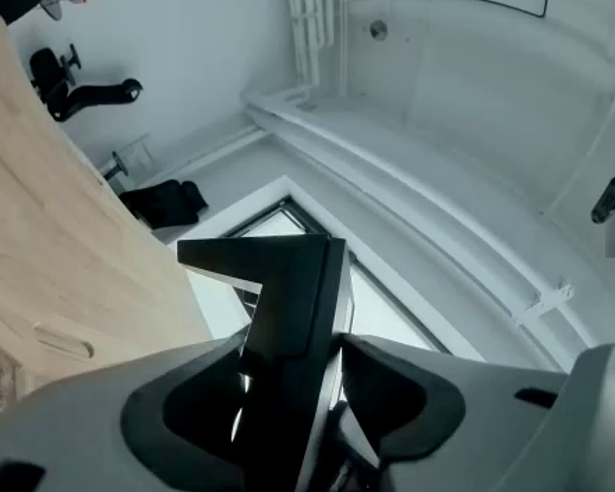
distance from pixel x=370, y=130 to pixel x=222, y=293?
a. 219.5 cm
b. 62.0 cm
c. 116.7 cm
a
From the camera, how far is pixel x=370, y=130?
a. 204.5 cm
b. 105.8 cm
a
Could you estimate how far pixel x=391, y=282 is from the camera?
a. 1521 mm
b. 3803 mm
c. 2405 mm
a
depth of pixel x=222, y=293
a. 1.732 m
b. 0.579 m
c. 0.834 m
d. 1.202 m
a
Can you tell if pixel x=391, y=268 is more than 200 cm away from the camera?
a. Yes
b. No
b
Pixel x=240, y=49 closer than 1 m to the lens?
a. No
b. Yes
a
